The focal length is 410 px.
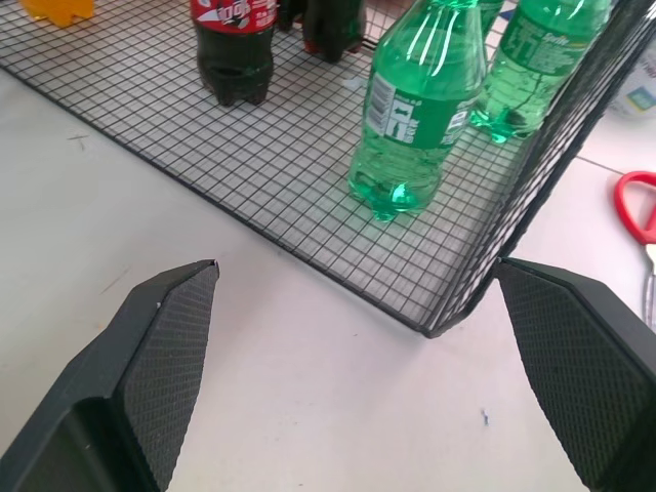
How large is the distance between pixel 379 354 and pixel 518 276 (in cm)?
15.2

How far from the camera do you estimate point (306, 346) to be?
0.23 metres

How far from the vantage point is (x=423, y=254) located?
280 millimetres

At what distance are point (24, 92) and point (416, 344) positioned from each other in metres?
0.35

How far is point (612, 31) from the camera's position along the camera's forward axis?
0.14 m

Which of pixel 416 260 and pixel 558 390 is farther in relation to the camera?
pixel 416 260

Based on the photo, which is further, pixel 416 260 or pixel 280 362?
pixel 416 260

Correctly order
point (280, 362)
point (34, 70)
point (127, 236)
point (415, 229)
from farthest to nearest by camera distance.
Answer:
point (34, 70)
point (415, 229)
point (127, 236)
point (280, 362)

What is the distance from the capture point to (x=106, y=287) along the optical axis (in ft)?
0.77

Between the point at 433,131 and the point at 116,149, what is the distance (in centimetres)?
22.6

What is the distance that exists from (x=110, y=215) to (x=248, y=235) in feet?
0.30

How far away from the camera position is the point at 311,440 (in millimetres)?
203

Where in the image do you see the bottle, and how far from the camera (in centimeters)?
(416, 103), 21.5 centimeters

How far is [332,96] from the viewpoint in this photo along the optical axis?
370 mm

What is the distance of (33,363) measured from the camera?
20.4cm

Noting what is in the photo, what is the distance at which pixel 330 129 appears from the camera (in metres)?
0.34

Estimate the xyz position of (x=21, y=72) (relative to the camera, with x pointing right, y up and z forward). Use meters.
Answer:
(-0.252, 0.143, 0.332)

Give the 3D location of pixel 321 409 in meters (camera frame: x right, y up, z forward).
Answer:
(-0.001, -0.087, 0.212)
